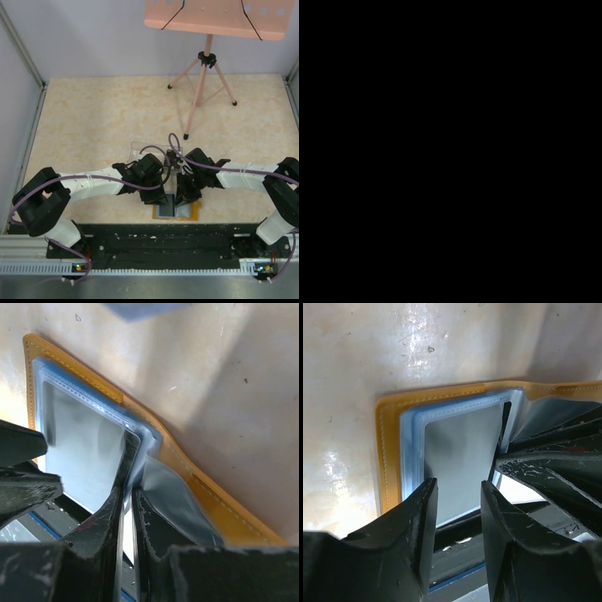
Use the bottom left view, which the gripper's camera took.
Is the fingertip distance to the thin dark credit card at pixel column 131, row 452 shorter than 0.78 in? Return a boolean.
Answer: False
